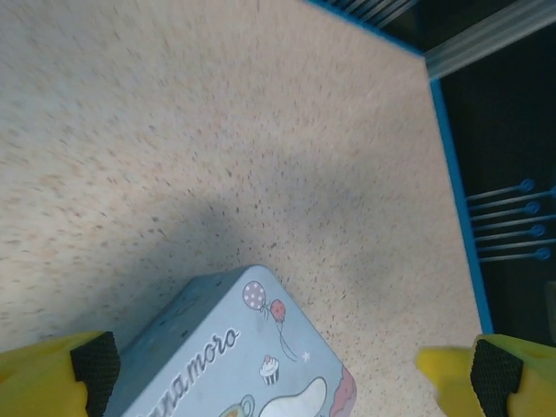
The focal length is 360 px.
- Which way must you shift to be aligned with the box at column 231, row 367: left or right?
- left
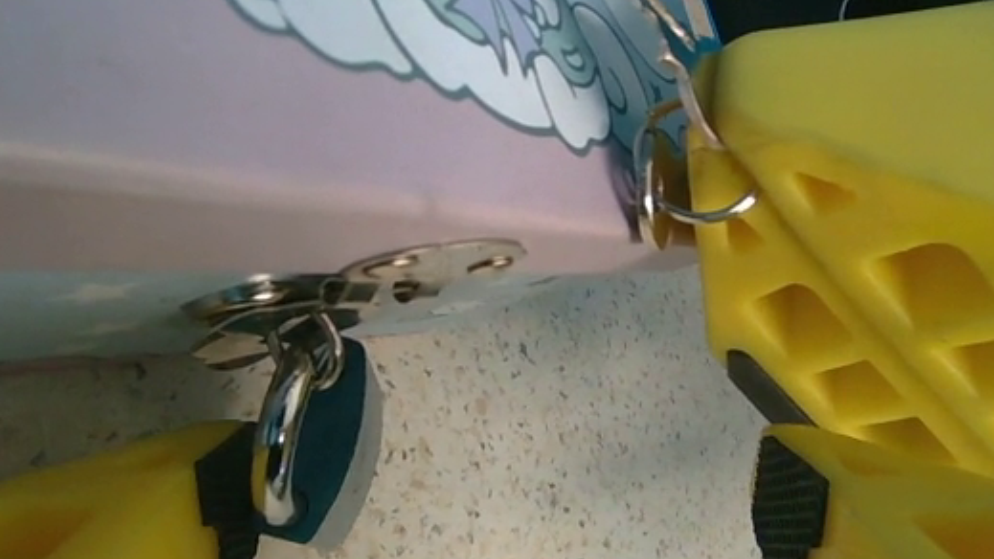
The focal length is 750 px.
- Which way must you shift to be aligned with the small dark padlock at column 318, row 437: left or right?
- left
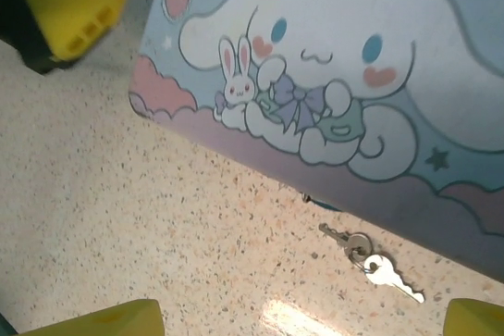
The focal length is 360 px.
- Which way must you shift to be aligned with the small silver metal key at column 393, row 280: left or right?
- right
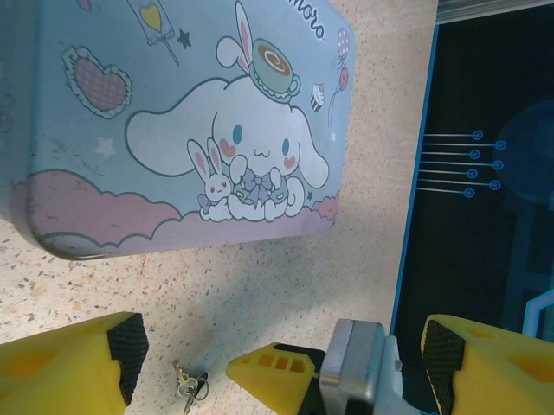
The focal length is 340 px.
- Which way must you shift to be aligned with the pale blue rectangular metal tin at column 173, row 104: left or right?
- left
